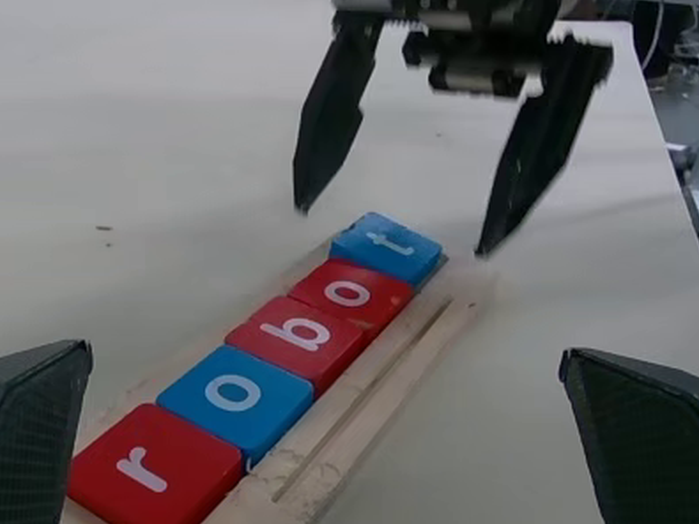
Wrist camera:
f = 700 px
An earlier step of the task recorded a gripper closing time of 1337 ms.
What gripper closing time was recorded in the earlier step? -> 1337 ms
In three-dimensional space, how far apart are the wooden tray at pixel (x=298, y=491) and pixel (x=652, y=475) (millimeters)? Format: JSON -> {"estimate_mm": 104}
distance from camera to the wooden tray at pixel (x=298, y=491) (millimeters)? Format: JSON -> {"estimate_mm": 169}
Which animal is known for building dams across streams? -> The beaver
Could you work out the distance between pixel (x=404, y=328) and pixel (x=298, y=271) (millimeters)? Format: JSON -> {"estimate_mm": 52}
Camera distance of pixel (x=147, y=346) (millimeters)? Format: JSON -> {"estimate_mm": 217}
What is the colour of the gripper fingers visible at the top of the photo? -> Black
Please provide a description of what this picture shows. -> Red and blue blocks with white letters spelling "robot" sit in a wooden holder on a pale surface, with dark gripper fingers above them and at the edges of the view.
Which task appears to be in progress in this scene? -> Spelling a word with lettered blocks
